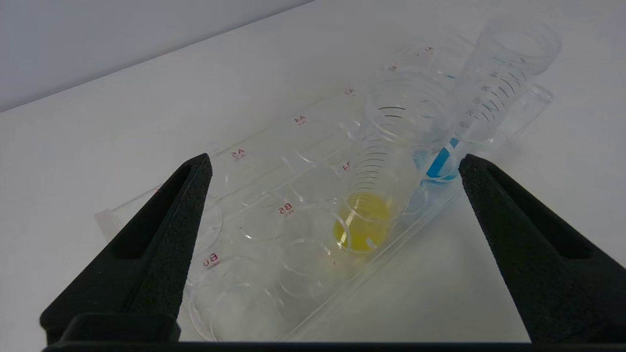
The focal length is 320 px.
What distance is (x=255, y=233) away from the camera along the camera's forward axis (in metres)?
0.20

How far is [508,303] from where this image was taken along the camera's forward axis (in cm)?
19.7

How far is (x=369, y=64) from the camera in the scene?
31.1 cm

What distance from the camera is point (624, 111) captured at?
1.027ft

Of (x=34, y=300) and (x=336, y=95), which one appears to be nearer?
(x=34, y=300)

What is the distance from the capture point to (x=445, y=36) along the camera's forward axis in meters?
0.35

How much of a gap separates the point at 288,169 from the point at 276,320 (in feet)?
0.34

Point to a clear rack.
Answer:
(254, 195)

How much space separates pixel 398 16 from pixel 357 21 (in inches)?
2.11

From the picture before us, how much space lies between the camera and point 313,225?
21.0 cm

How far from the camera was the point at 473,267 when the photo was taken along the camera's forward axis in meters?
0.21

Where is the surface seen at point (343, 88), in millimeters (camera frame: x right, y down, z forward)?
(31, -77, 288)

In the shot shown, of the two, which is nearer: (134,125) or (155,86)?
(134,125)

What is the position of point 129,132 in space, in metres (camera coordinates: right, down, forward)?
(-0.137, -0.031, 0.238)

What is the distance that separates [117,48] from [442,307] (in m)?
0.31

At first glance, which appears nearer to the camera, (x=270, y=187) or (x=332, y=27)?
(x=270, y=187)

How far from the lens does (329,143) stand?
250 mm

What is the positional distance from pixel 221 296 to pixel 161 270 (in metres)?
0.11
